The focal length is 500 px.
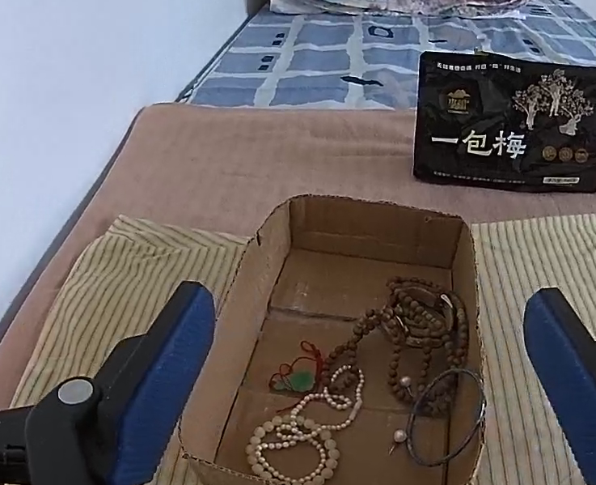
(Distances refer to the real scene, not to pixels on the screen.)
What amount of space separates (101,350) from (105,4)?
0.428m

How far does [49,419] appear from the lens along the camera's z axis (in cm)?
8.1

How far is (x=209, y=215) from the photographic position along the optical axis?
53.6 centimetres

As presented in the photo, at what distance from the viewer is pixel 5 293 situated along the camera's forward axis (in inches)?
17.25

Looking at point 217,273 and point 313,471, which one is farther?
point 217,273

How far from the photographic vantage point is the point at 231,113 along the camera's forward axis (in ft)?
2.313

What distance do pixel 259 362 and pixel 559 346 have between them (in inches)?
12.14

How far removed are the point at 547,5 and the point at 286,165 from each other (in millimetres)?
1226

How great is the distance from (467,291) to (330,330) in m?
0.113

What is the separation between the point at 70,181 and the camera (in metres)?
0.547

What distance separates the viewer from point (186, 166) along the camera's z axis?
0.612 metres

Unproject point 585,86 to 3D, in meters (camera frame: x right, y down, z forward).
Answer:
(0.322, -0.169, 0.474)

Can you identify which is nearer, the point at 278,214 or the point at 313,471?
the point at 313,471

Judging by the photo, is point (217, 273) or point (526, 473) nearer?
point (526, 473)

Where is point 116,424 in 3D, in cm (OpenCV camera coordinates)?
(-3.3, 3.3, 8.2)

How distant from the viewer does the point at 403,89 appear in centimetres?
77.8

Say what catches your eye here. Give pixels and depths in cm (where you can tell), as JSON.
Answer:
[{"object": "looped cream bead necklace", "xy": [294, 447]}, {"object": "bed", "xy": [233, 168], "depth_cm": 60.6}, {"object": "blue-and-white checked sheet", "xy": [329, 54], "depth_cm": 93.9}, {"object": "shallow open brown cardboard box", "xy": [281, 234], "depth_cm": 44.9}, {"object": "thin dark bangle", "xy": [447, 427]}]

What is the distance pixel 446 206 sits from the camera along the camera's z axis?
529 mm
